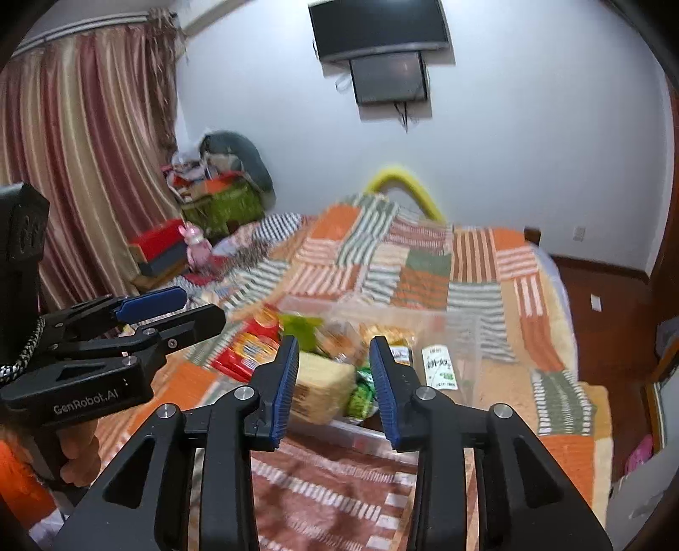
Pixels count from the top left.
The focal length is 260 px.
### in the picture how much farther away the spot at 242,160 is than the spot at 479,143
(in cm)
About 45.7 centimetres.

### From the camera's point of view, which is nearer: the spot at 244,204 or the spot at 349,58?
The spot at 349,58.

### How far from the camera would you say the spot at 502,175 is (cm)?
About 115.1 centimetres.

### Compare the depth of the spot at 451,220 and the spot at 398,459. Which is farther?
The spot at 451,220.

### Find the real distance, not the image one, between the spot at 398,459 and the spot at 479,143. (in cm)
About 147.5 centimetres.

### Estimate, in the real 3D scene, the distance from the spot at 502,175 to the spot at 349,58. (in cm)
About 106.0 centimetres.

